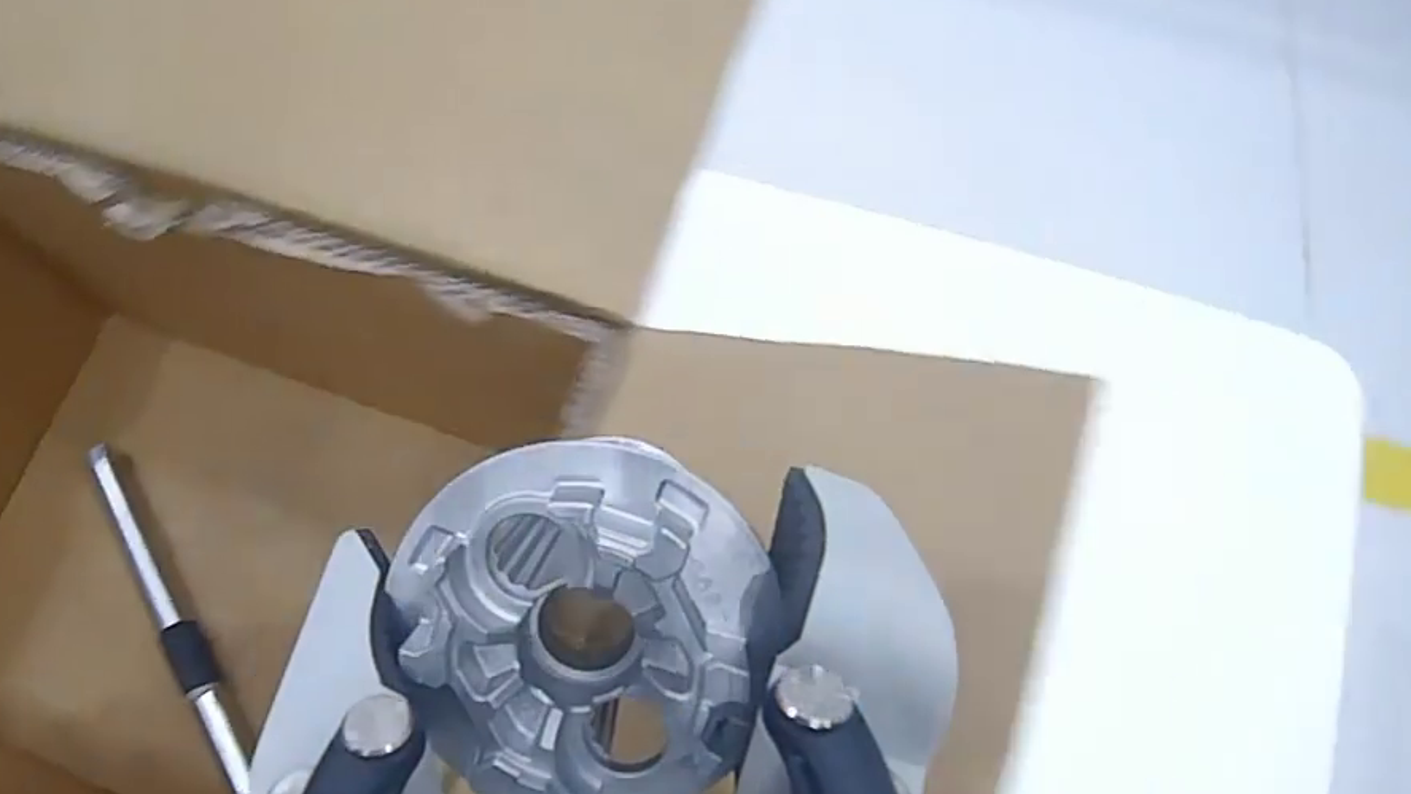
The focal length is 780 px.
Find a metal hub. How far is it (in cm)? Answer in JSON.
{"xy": [481, 565], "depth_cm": 11.3}
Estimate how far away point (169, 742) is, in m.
0.353
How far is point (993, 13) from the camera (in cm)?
120.6
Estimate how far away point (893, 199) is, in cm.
111.1
